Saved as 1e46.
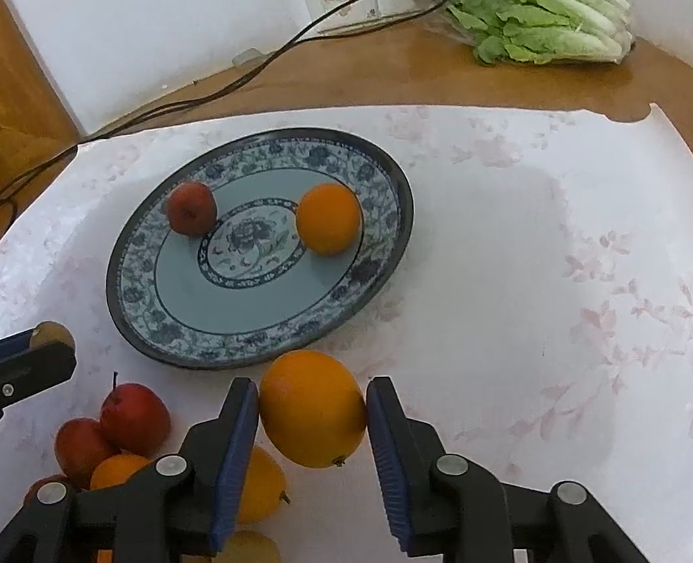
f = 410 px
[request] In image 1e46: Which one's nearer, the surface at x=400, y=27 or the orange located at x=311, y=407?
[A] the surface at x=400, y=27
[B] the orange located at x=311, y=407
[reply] B
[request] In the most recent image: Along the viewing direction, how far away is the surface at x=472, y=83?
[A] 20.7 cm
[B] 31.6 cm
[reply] B
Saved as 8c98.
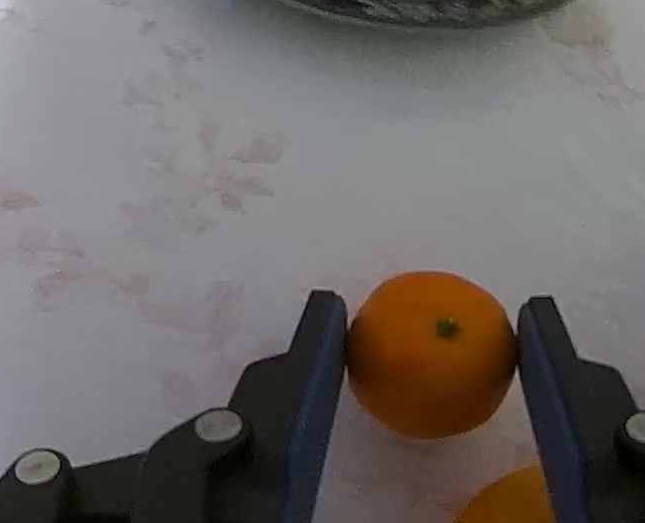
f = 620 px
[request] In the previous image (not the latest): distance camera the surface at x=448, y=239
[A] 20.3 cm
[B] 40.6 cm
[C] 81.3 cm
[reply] A
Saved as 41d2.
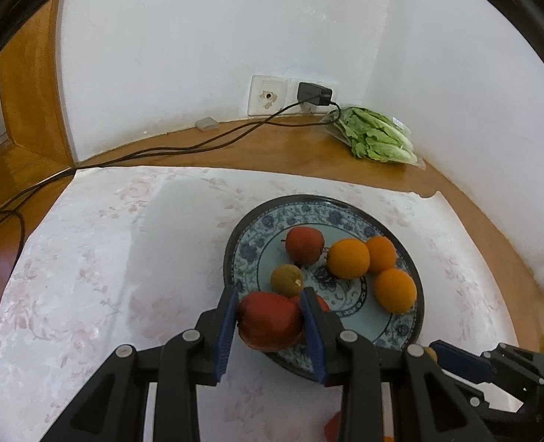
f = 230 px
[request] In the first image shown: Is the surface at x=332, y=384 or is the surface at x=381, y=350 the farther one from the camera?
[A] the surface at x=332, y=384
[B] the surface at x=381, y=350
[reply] B
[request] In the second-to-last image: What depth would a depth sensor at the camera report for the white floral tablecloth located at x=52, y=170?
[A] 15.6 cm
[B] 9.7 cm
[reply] A
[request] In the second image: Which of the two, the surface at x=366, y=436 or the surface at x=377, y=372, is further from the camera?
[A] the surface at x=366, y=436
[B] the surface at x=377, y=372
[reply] A
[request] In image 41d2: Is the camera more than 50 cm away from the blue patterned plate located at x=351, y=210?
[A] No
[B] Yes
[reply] A
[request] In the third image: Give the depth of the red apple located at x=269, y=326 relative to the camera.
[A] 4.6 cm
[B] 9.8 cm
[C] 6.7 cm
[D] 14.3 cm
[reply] B
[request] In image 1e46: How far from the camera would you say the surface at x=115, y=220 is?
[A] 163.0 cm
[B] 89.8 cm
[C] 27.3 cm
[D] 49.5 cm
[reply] C
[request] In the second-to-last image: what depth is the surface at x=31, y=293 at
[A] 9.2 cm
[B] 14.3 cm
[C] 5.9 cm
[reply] B
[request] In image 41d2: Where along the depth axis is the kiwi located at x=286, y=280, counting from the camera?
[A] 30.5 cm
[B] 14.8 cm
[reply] B
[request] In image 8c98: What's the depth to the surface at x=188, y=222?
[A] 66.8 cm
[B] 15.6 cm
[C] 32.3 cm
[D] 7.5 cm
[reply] B
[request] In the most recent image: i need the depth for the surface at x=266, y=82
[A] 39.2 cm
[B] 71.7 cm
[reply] A
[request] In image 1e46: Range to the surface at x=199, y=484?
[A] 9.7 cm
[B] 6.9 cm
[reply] B
